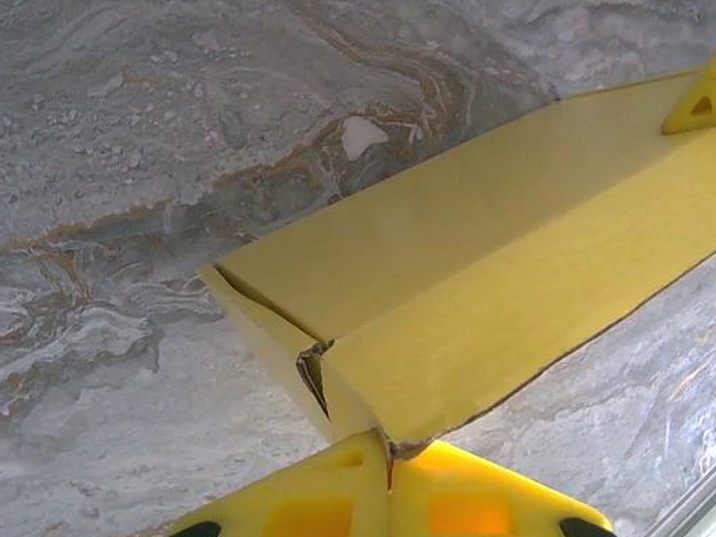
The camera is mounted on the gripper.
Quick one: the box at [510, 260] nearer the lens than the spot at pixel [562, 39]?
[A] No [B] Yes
B
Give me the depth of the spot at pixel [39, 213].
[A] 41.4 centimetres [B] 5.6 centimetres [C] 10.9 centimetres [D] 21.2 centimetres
D
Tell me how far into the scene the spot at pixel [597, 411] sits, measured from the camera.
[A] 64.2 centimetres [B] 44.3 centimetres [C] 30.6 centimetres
C
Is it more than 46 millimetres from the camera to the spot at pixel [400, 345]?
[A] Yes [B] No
A
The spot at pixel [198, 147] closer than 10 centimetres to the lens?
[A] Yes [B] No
B
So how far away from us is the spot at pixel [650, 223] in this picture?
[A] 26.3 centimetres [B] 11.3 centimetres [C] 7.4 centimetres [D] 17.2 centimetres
B
